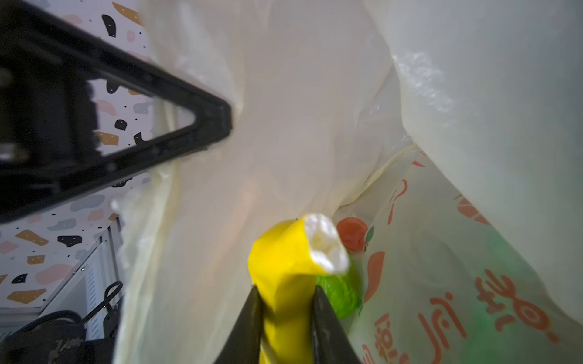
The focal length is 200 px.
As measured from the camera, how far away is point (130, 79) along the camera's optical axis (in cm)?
7.6

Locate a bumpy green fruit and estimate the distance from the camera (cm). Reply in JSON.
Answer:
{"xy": [342, 293], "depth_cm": 19.0}

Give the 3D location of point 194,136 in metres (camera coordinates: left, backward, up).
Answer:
(0.040, -0.087, 0.017)

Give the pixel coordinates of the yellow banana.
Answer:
(290, 258)

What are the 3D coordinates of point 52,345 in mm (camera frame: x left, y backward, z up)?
(269, -233, -179)

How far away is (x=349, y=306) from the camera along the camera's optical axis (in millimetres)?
194

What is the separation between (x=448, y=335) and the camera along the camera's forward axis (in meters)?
0.12

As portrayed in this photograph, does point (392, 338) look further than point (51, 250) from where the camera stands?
No

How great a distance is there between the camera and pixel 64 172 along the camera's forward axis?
7.6 cm

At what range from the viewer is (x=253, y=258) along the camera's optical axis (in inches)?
3.26

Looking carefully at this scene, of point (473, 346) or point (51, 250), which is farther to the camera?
point (51, 250)

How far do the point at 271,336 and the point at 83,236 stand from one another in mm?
642

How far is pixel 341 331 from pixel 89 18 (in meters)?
0.55

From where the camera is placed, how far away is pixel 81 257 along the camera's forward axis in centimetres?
50.7

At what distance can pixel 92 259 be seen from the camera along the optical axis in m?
0.48

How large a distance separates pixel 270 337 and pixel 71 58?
0.12m

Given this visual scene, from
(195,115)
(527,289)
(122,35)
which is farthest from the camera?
(122,35)

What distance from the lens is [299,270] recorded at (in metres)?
0.07

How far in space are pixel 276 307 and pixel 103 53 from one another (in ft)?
0.34
